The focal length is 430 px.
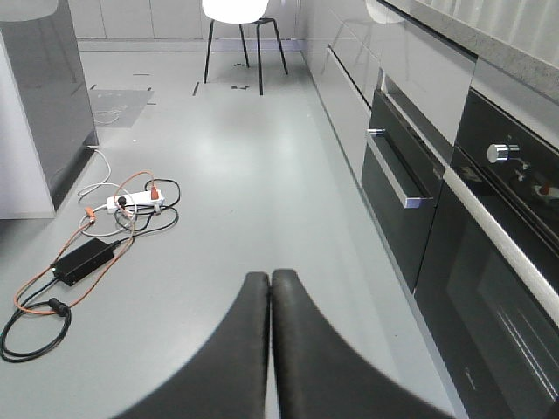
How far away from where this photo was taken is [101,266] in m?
1.452

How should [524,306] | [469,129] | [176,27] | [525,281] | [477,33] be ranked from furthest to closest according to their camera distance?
[176,27], [469,129], [477,33], [524,306], [525,281]

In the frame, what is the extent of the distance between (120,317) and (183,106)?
1683mm

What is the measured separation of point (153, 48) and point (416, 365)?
3351mm

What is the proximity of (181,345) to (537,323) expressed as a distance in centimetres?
86.6

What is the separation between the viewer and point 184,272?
143.6 cm

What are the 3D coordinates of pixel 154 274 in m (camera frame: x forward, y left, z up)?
(1.425, 0.377, -0.275)

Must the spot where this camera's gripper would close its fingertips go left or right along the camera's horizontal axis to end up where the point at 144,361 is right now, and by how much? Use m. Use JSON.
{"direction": "left", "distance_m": 0.328}

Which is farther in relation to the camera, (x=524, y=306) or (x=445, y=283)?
(x=445, y=283)

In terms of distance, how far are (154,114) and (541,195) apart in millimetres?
2265

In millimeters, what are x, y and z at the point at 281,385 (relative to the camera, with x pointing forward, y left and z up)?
(79, -2, -35)

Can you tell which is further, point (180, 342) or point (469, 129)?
point (180, 342)

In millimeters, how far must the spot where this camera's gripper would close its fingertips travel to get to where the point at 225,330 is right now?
36

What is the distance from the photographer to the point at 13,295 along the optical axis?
4.407 feet

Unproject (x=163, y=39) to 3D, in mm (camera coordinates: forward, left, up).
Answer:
(3675, 890, 1284)

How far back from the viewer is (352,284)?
140.7 cm

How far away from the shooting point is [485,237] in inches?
31.96

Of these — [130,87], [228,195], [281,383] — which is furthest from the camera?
[130,87]

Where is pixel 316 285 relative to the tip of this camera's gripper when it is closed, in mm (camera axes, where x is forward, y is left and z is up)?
(1276, -154, -276)

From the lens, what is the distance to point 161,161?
2.098m

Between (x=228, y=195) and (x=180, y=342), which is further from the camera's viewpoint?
(x=228, y=195)

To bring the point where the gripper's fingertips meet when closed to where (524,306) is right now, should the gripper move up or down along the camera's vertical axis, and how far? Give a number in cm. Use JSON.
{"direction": "down", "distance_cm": 15.8}

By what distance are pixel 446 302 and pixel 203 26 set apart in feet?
10.602

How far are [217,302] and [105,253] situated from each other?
43.3 cm

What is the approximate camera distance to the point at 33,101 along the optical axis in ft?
5.060

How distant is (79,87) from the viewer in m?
1.988

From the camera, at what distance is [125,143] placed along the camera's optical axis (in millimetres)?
2250
